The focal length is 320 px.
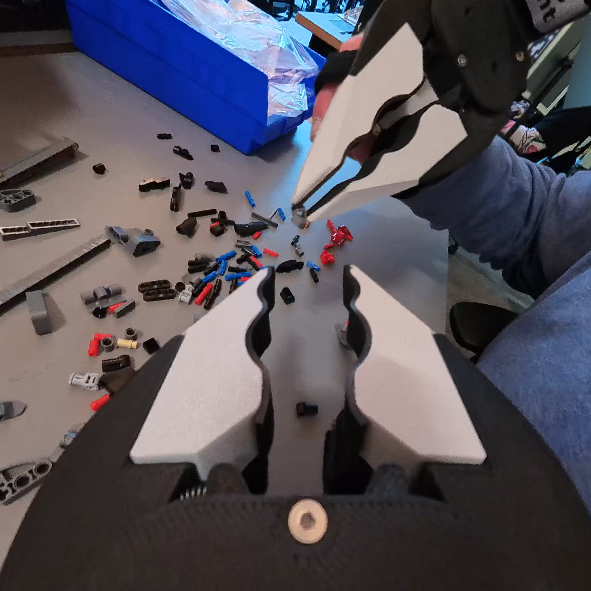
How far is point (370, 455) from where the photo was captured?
2.76 inches

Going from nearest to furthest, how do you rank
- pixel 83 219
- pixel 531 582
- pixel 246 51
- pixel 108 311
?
pixel 531 582 < pixel 108 311 < pixel 83 219 < pixel 246 51

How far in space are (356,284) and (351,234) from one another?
0.31m

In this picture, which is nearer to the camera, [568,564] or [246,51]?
[568,564]

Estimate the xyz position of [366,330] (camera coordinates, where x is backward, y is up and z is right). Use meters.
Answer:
(-0.094, -0.011, 0.021)

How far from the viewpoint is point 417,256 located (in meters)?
0.44

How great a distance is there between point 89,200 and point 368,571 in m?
0.33

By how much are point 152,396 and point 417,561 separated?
6.2cm

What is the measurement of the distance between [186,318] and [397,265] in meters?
0.28

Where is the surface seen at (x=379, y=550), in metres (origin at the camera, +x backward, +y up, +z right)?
(-0.045, -0.037, 0.012)

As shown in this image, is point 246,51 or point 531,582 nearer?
point 531,582

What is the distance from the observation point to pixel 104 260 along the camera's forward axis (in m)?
0.26

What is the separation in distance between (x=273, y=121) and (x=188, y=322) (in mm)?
297

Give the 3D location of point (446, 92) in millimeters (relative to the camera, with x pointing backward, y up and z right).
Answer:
(-176, 114, 85)

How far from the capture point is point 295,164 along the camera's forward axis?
474 mm

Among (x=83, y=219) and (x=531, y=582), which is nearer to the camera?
(x=531, y=582)

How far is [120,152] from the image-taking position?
1.128ft

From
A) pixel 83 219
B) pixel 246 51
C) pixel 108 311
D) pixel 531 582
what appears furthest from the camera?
pixel 246 51

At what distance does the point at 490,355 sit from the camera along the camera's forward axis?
0.30 metres

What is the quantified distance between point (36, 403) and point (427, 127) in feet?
0.86

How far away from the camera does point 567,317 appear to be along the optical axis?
248 mm

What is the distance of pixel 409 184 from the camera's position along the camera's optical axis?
167 mm

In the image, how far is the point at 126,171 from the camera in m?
0.33
